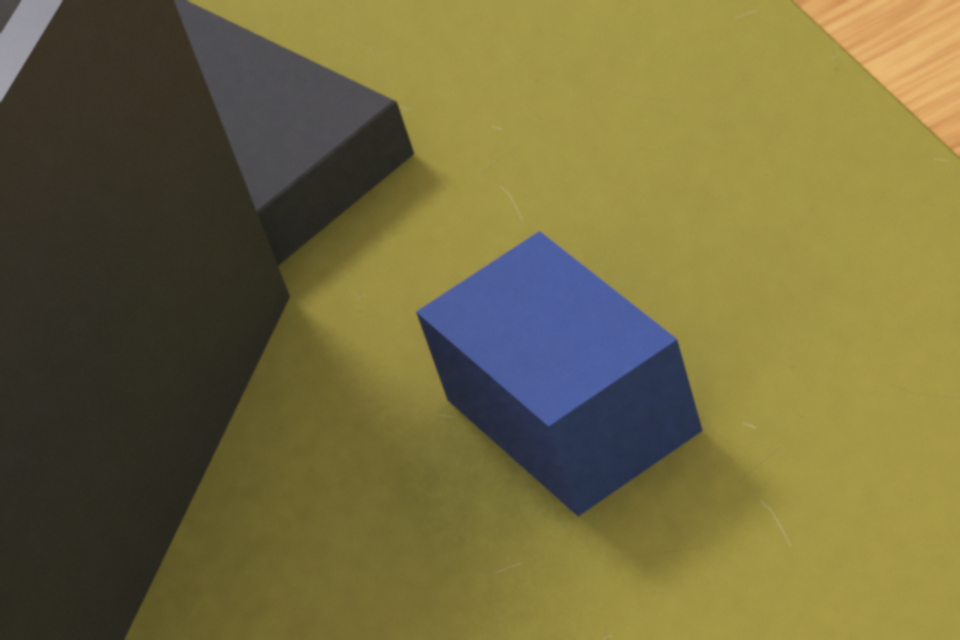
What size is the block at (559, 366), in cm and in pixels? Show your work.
Actual size ≈ 8.4 cm
Edge pixels: (463, 281), (661, 458)
Size in pixels = √((661 - 463)² + (458 - 281)²) = 266 px
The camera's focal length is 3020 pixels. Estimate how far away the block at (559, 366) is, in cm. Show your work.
Depth = focal length · actual size / size in pixels = 3020 · 8.4 / 266 = 95.4 cm
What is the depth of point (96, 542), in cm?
89.9
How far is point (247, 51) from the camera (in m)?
1.078
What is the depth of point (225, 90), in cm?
106.5
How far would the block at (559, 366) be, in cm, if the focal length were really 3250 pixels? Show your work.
Depth = focal length · actual size / size in pixels = 3250 · 8.4 / 266 = 102.6 cm
